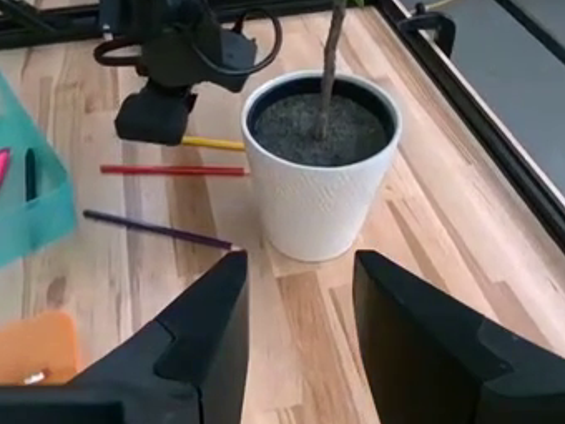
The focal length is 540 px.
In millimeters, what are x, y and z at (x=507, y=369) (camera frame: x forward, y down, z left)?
(64, 18, -26)

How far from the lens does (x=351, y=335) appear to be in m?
0.469

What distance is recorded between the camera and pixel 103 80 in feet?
2.331

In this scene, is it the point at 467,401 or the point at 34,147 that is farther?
the point at 34,147

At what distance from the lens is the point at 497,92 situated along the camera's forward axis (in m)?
2.219

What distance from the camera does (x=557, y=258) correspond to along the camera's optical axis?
1.735ft

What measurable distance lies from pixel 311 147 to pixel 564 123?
196.2 cm

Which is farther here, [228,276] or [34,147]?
[34,147]

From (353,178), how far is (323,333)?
0.141m

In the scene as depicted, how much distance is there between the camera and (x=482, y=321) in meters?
0.077

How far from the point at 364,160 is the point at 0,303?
1.134 ft

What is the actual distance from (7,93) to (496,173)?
0.568 metres

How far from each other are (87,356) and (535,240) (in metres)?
0.432

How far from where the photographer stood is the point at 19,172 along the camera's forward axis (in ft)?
1.915

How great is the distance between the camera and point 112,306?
47.9 cm

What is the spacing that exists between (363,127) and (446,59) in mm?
347

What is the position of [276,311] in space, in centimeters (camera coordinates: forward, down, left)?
(48.1, 8.7, 0.6)

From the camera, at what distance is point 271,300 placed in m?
0.489

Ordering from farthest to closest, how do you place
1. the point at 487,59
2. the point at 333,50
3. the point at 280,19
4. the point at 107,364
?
the point at 487,59 → the point at 280,19 → the point at 333,50 → the point at 107,364

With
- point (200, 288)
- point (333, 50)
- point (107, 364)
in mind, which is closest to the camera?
point (107, 364)

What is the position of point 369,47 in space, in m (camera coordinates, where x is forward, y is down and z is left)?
(0.773, -0.239, -0.126)

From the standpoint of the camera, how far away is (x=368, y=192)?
1.464ft

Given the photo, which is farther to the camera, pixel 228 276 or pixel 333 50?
pixel 333 50
